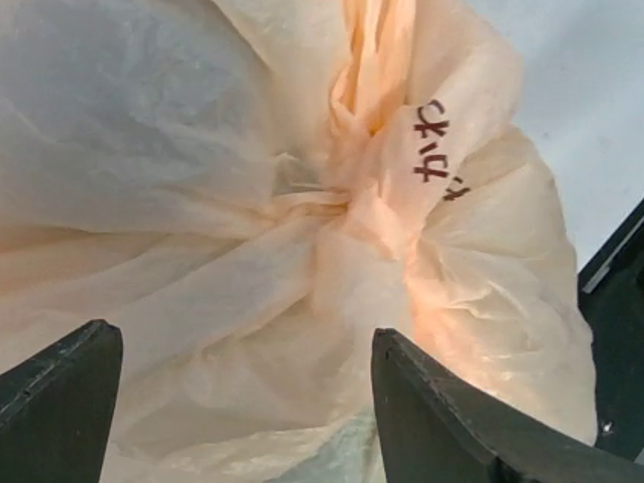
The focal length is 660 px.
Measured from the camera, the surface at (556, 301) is 21 cm away.
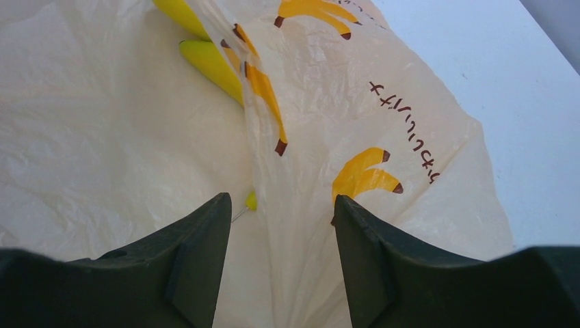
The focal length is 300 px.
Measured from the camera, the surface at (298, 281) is 14 cm away.
